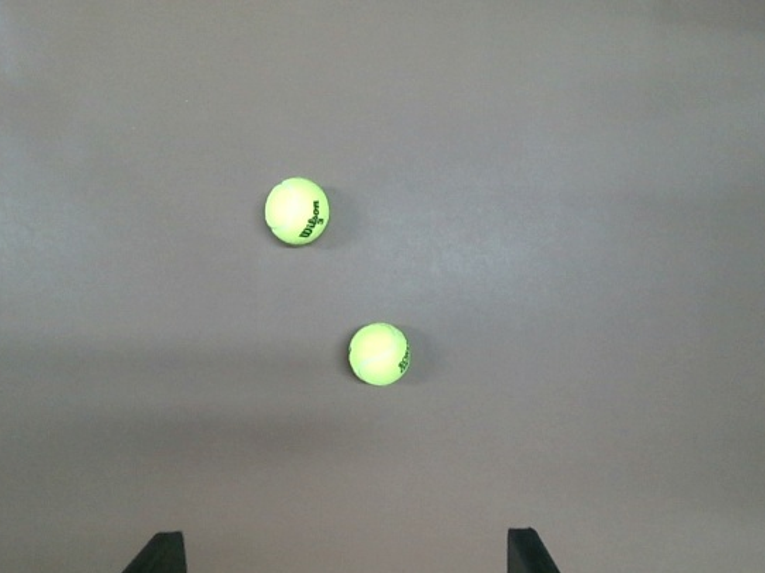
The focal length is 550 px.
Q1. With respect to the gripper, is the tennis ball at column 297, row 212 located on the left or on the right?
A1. left

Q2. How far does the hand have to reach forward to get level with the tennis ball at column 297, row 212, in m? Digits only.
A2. 0.413

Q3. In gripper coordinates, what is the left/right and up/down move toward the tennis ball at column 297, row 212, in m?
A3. 0.073 left / 0.144 up

